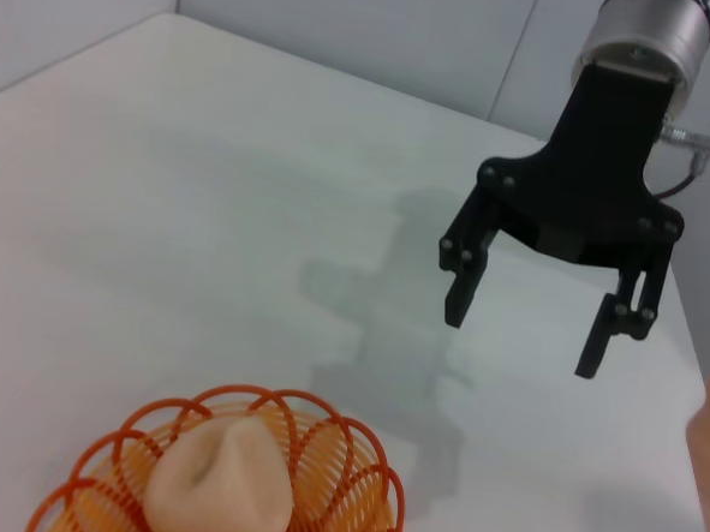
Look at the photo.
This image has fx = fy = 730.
Between the pastry @ (x=219, y=491) and the basket @ (x=361, y=496), the one closer to the camera is the pastry.
The distance from the camera to the spot at (x=257, y=276) is 48 centimeters.
The spot at (x=566, y=156) has a depth from the camera of 30 centimeters.
The camera's distance to the spot at (x=674, y=412) comes out to 50 centimeters.
The image puts the spot at (x=129, y=205) at a depth of 51 centimeters.
Of the spot at (x=639, y=377) and the spot at (x=57, y=35), the camera is farther from the spot at (x=57, y=35).
The spot at (x=437, y=338) appears at a camera distance of 49 centimeters.
A string stretched from the spot at (x=257, y=276) to the pastry @ (x=219, y=491) would measure 22 centimeters.
